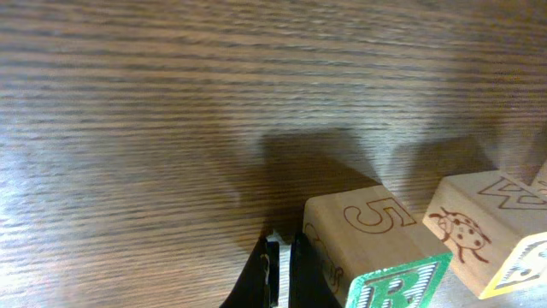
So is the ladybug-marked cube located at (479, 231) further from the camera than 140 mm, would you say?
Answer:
no
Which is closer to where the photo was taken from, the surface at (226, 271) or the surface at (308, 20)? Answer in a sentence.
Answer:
That's the surface at (308, 20).
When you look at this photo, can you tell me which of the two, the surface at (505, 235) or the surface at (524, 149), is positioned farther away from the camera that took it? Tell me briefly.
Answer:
The surface at (524, 149).
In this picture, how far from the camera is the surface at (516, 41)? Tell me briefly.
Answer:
Maybe 83 mm.
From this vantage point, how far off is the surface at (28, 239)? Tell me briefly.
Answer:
About 71 mm.
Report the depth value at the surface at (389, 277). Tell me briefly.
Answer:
Roughly 73 mm from the viewpoint.
